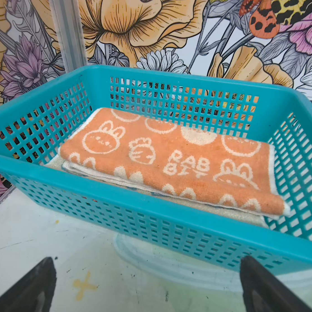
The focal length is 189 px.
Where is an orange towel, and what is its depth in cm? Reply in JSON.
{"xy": [165, 162], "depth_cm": 23.8}
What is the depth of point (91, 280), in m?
0.18
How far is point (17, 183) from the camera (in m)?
0.20
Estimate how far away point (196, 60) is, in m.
0.39
